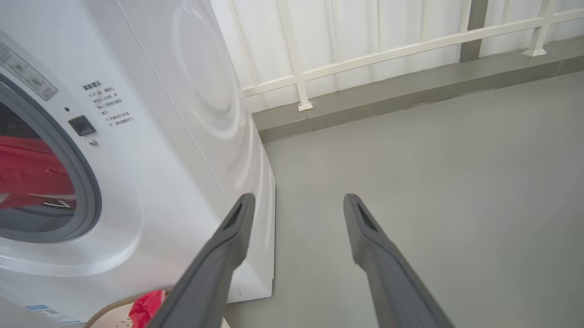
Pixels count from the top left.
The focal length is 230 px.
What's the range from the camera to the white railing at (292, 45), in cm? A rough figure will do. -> Roughly 91 cm.
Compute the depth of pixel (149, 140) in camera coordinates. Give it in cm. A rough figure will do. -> Close to 25 cm.
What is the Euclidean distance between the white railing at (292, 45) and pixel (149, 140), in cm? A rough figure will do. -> It comes to 82 cm.
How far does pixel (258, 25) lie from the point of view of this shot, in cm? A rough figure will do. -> About 92 cm.
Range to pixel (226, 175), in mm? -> Somewhere near 384 mm.
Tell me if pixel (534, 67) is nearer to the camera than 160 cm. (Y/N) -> Y
